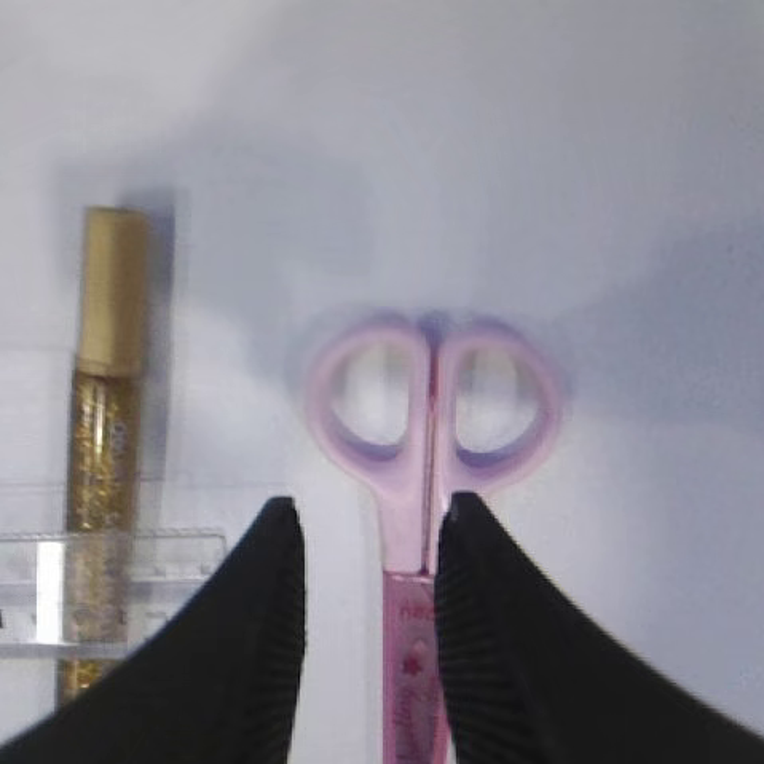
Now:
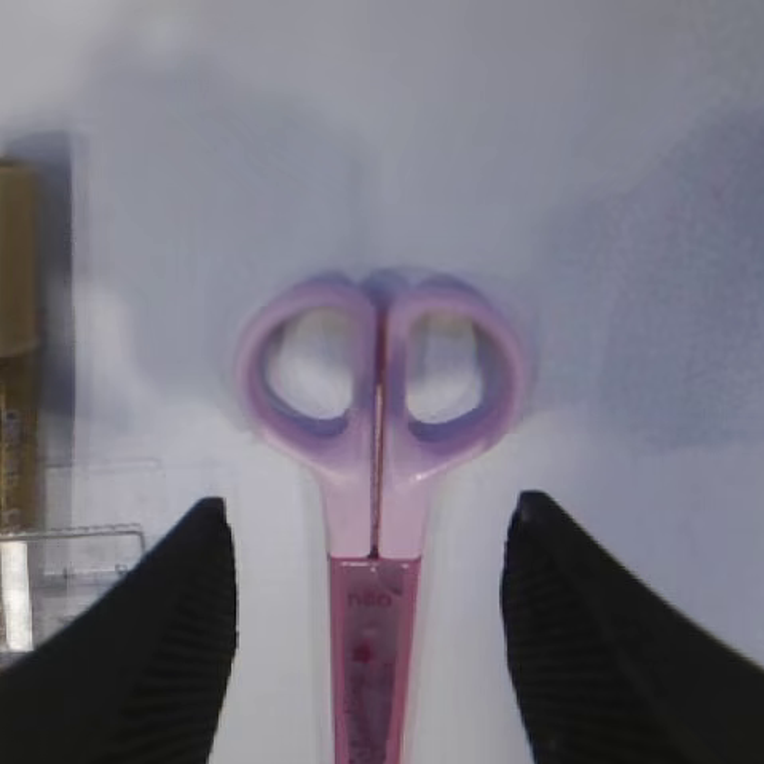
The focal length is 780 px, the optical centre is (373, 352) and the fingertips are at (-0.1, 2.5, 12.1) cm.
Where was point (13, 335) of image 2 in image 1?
[123, 359]
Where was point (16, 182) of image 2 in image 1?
[130, 229]
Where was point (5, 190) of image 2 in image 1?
[121, 235]
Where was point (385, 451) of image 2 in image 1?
[435, 476]
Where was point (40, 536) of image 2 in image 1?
[136, 537]
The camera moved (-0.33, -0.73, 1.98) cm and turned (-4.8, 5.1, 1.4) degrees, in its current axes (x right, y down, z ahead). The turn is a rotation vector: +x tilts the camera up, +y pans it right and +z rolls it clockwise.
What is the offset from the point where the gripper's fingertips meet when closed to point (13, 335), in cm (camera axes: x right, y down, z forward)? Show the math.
Same point in image 1: (123, 359)
Lens distortion: small
With the camera's turn undone = (123, 359) rotated by (4.8, -5.1, -1.4) degrees = (43, 300)
Disparity in y = 300 − 335 = -35 px
Pixels from centre = 300 − 352 = -52 px
Depth = (focal length × move down − pixels from centre × move ahead) / disparity = (780 × (-0.73) − (-52) × 1.98) / (-35) = (-569.4 − (-102.96)) / (-35) = -466.44 / (-35) = 13.3 cm
Right of the camera = (x − centre x) × depth / focal length = (13 − 373) × 13.3 / 780 = -6.1 cm
Down from the camera = (y − centre y) × depth / focal length = (335 − 352) × 13.3 / 780 = -0.3 cm
From the fingertips = (right, down, depth) − fingertips = (-6.1, -0.3, 13.3) − (-0.1, 2.5, 12.1) = (-6.0, -2.8, 1.2) cm
Is that point where the fingertips would close? no
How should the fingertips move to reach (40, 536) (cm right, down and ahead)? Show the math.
Same point in image 1: (136, 537)
Lens distortion: small
With the camera's turn undone = (136, 537) rotated by (4.8, -5.1, -1.4) degrees = (66, 480)
Disparity in y = 480 − 536 = -56 px
Pixels from centre = 480 − 352 = 128 px
Depth = (focal length × move down − pixels from centre × move ahead) / disparity = (780 × (-0.73) − 128 × 1.98) / (-56) = (-569.4 − 253.44) / (-56) = -822.84 / (-56) = 14.7 cm
Right of the camera = (x − centre x) × depth / focal length = (40 − 373) × 14.7 / 780 = -6.3 cm
Down from the camera = (y − centre y) × depth / focal length = (536 − 352) × 14.7 / 780 = 3.5 cm
From the fingertips = (right, down, depth) − fingertips = (-6.3, 3.5, 14.7) − (-0.1, 2.5, 12.1) = (-6.2, 1.0, 2.6) cm
Is that point where the fingertips would close? no
